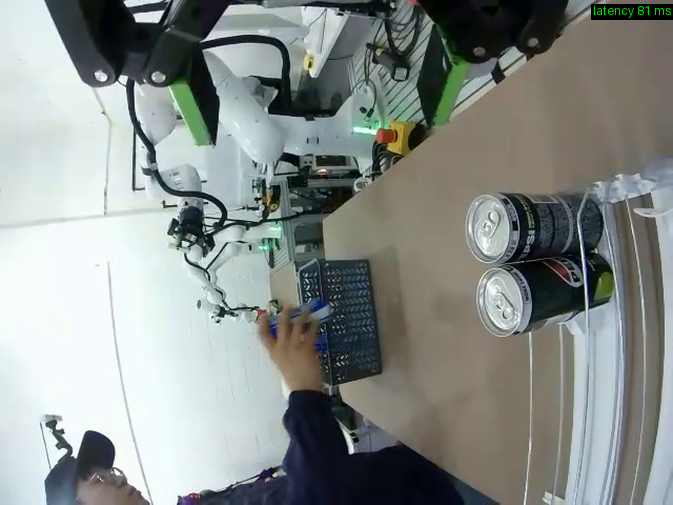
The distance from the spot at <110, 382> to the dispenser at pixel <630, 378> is 15 feet.
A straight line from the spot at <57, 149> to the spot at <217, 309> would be 13 feet long.
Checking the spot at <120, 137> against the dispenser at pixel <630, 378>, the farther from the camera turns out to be the spot at <120, 137>.
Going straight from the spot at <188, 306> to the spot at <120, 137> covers 7 feet.
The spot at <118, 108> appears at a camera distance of 12 feet.
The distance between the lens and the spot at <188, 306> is 13 feet.
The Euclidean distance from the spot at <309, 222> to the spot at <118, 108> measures 9 feet.
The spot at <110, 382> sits 12 feet from the camera.
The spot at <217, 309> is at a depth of 4 feet.
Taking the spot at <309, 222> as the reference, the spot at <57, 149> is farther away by 3 feet.
